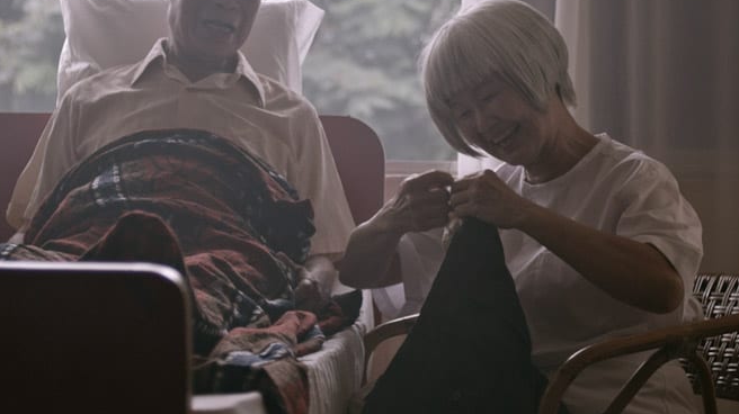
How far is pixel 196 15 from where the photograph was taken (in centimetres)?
224

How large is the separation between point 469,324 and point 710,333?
338 mm

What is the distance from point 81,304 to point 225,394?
24cm

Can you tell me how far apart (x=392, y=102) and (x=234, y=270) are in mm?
4025

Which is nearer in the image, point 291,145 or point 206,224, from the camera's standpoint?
point 206,224

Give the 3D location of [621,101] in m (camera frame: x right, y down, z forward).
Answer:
(0.61, -0.26, 2.76)

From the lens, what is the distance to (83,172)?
197 cm

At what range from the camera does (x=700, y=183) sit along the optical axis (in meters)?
2.76

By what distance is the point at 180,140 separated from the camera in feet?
6.47

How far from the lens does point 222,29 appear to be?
7.34ft

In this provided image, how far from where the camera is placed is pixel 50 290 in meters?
1.12

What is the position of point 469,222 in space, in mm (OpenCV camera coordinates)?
(147, 22, 1654)

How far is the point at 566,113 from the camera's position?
185 centimetres

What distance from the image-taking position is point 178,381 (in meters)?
1.13

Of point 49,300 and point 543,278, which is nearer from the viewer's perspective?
point 49,300

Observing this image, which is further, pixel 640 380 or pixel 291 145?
pixel 291 145

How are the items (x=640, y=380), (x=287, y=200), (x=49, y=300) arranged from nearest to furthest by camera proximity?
(x=49, y=300) < (x=640, y=380) < (x=287, y=200)

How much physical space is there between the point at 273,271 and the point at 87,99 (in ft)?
2.26

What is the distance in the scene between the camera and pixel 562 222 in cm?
158

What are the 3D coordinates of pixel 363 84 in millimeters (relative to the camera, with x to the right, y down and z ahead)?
(-33, -631, 5698)

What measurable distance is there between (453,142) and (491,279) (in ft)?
1.15

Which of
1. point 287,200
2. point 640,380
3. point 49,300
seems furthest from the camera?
point 287,200

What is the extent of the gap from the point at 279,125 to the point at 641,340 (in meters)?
0.99
